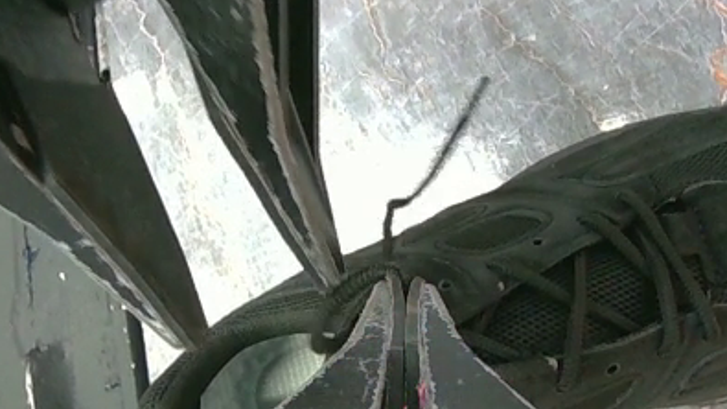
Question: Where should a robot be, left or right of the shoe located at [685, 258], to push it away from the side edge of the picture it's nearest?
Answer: Right.

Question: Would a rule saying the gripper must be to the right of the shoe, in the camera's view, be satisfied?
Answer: No.

